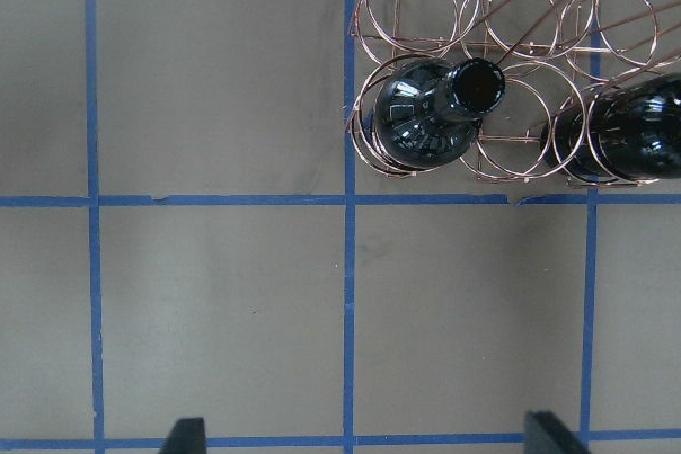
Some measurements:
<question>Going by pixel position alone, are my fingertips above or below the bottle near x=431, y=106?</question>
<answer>Below</answer>
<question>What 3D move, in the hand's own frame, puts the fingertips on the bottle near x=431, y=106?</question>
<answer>Right by 5 centimeters, up by 12 centimeters, forward by 15 centimeters</answer>
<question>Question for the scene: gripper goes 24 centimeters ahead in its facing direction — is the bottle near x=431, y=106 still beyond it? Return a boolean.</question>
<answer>False</answer>
